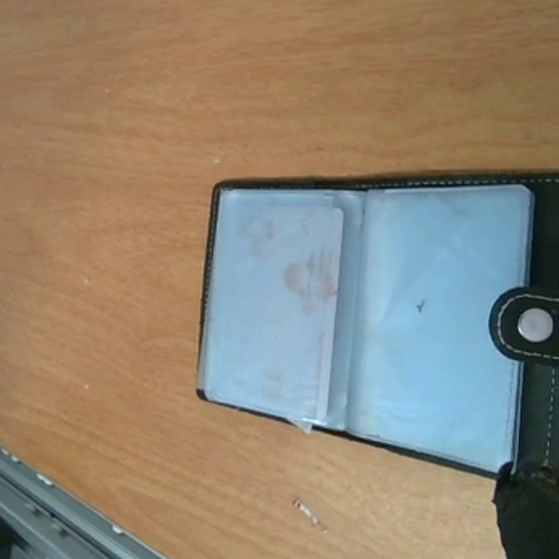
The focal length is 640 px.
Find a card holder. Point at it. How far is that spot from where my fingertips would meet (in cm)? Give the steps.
Where the fingertips would meet: at (203, 493), depth ≈ 9.5 cm
Card holder: at (403, 314), depth ≈ 23.4 cm
Forward = object depth - fingertip depth = 23.4 - 9.5 = 13.9 cm
Right of the fingertips ≈ 7.5 cm
Down from the fingertips ≈ -1.7 cm
Distance = √(forward² + right² + down²) = √(13.9² + 7.5² + (-1.7)²) = 15.9 cm
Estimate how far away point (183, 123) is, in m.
0.33
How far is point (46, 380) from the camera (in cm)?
39.7
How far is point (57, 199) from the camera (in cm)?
39.7
